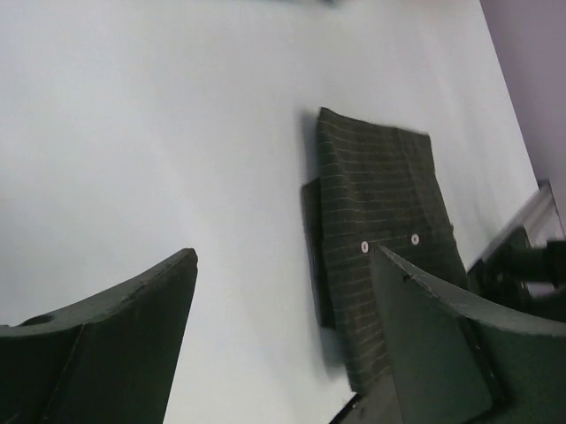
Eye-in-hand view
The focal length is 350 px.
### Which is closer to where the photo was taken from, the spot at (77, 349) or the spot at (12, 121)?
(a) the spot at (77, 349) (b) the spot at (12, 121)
(a)

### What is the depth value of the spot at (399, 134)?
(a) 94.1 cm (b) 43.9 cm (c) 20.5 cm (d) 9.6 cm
(b)

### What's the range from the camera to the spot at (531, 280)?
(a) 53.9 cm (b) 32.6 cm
(a)

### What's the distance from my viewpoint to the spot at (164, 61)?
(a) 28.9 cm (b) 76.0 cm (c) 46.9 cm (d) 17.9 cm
(a)

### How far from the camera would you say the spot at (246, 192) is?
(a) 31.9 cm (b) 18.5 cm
(a)

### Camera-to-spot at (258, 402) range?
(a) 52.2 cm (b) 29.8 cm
(b)

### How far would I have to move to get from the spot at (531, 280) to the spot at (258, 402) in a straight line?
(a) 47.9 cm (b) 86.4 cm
(a)

